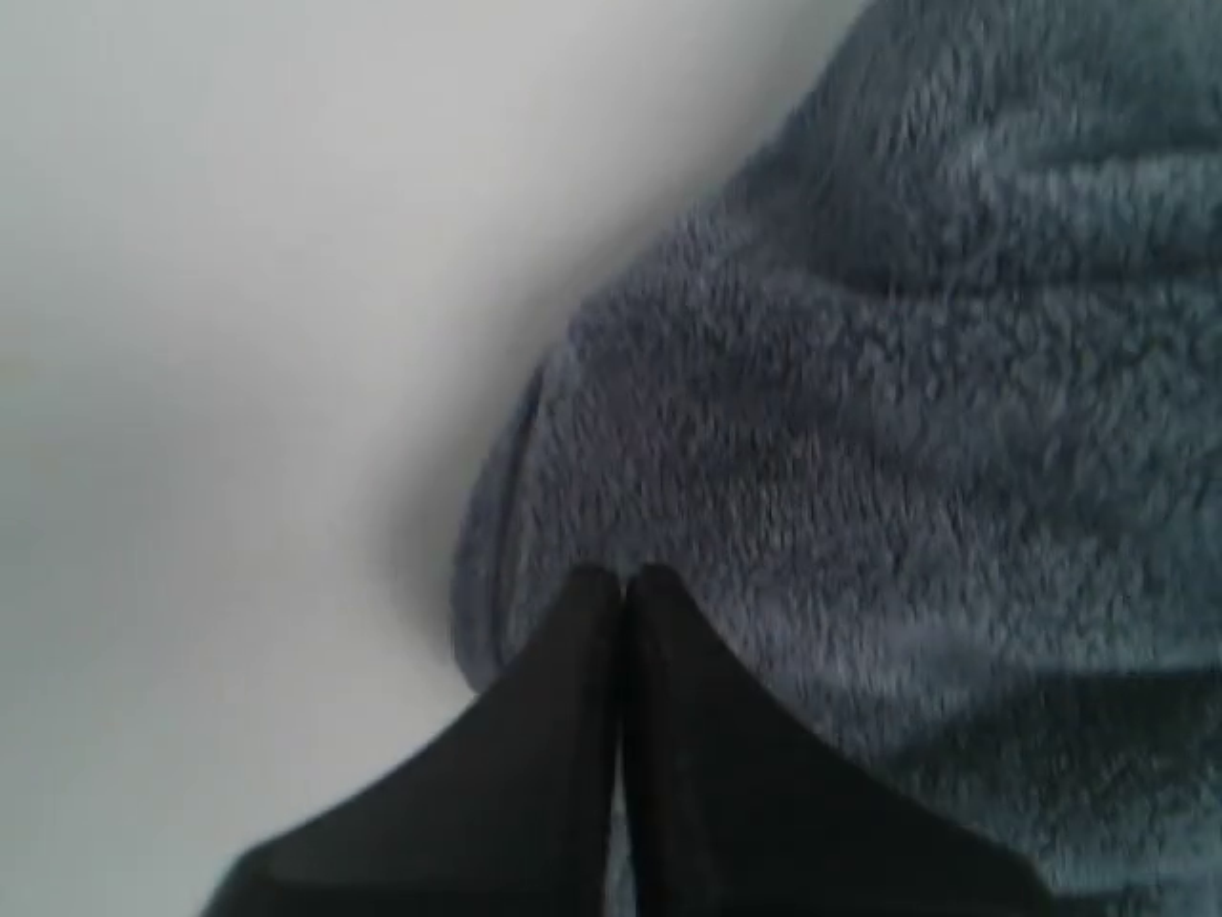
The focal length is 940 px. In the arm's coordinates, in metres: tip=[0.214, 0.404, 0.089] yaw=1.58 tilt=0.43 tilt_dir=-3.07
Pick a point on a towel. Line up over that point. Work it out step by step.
Towel: pixel (896, 381)
Going straight down, the gripper lands at: (619, 600)
Gap right in the picture ≈ 0.041 m
Gap up in the picture ≈ 0.043 m
Picture right, in the arm's axes = (cos(yaw), sin(yaw)) = (cos(1.58), sin(1.58)) = (-0.009, 1.000)
Picture up, in the arm's axes = (-sin(yaw), cos(yaw)) = (-1.000, -0.009)
Move = gap right × picture right + gap up × picture up = 0.041 × (-0.009, 1.000) + 0.043 × (-1.000, -0.009) = (-0.043, 0.041) m
Goal = tip + move = (0.214, 0.404) + (-0.043, 0.041) = (0.171, 0.445) m
Length of the move = √((-0.043)² + 0.041²) = 0.059 m
Already lined up (within 0.02 m)? 0.059 ≥ 0.02, so no
